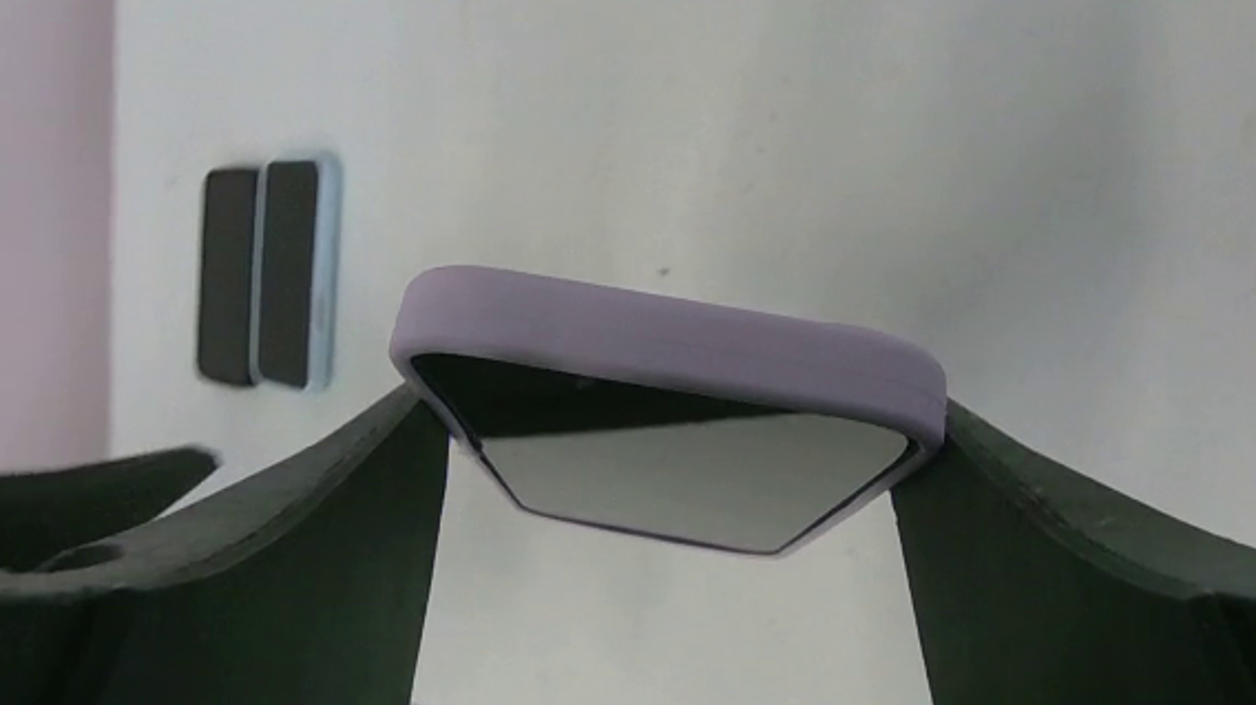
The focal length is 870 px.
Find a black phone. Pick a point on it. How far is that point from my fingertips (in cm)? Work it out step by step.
Where the fingertips would meet: at (672, 391), depth ≈ 14.9 cm
Black phone: at (231, 188), depth ≈ 59.8 cm
Forward = object depth - fingertip depth = 59.8 - 14.9 = 44.9 cm
Right of the fingertips ≈ -31.1 cm
Down from the fingertips ≈ -9.0 cm
Total distance = sqrt(forward^2 + right^2 + down^2) = sqrt(44.9^2 + (-31.1)^2 + (-9.0)^2) = 55.4 cm
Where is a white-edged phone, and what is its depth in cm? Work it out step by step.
Position in the image: (299, 193)
Edges: (293, 385), (300, 155)
Size in the image = sqrt((300 - 293)^2 + (385 - 155)^2) = 230 px
Real size ≈ 14.7 cm
Depth = focal length * real size / size in the image = 870 * 14.7 / 230 = 55.6 cm
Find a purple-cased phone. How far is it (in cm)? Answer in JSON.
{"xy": [465, 310], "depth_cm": 10.1}
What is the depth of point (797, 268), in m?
0.357
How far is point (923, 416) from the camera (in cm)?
10.8
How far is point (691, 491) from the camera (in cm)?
14.9
